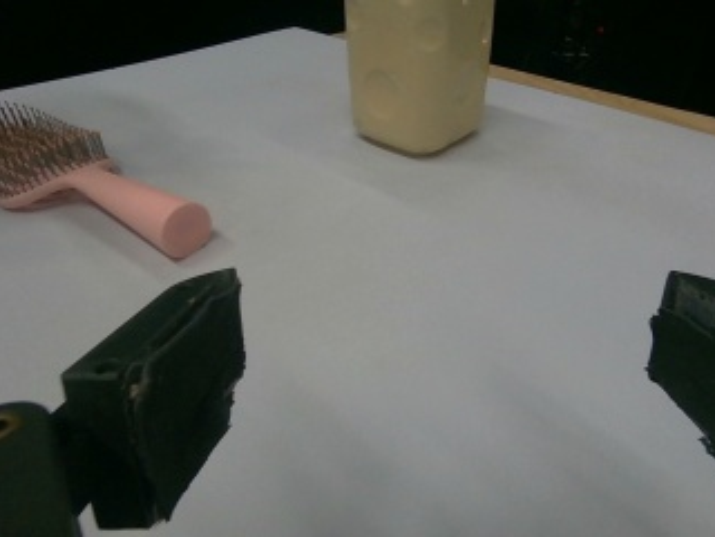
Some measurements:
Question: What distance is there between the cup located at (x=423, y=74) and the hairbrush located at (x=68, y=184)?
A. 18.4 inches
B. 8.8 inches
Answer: B

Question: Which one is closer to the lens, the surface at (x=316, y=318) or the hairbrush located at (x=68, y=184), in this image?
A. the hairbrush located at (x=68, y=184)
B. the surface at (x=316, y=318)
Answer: B

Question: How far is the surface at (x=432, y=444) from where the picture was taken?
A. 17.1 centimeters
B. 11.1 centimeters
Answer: A

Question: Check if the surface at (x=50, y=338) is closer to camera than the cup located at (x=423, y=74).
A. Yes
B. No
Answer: A

